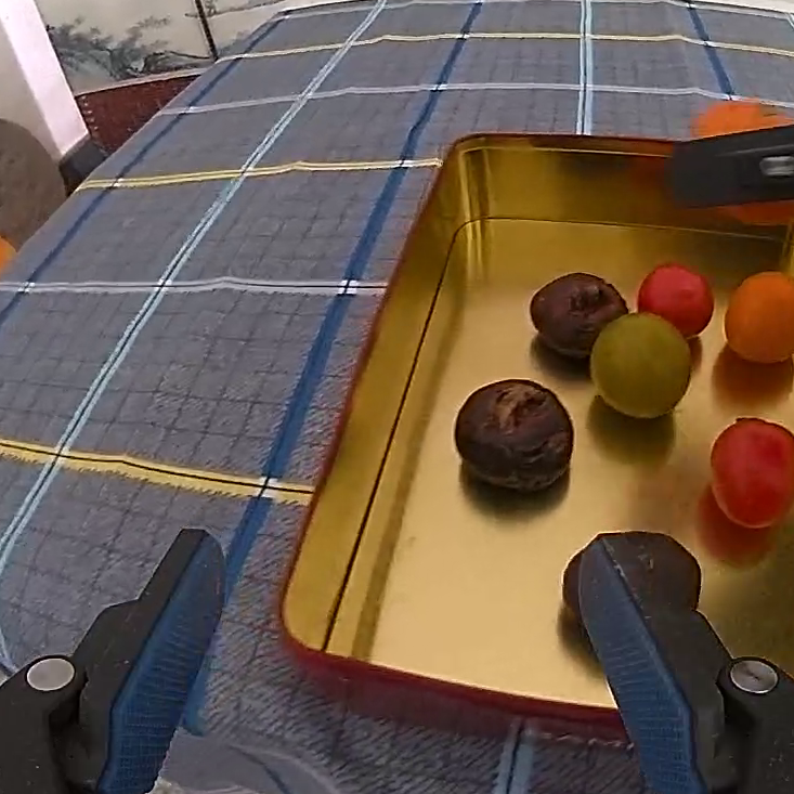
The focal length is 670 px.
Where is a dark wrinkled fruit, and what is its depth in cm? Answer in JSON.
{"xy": [512, 427], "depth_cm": 20.7}
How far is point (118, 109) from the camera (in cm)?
155.0
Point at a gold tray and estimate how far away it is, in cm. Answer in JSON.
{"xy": [422, 578], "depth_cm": 20.4}
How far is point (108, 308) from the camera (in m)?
0.329
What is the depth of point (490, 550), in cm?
20.8
